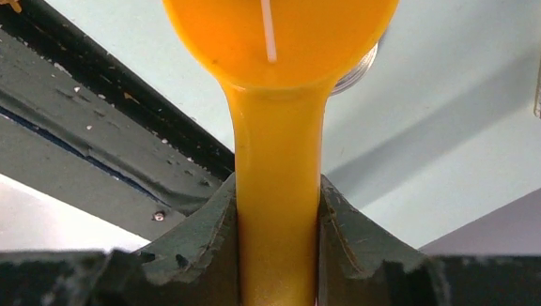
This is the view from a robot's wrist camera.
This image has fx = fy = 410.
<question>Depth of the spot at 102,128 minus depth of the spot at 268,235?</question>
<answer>22.5 centimetres.</answer>
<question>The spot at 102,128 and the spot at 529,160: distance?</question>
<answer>49.1 centimetres.</answer>
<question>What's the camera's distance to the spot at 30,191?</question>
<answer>36.4 centimetres.</answer>
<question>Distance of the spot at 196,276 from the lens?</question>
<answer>6.6 centimetres.</answer>
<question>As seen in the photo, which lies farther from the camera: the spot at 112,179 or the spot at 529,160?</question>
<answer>The spot at 529,160.</answer>
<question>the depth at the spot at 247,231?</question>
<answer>10.8 centimetres.</answer>
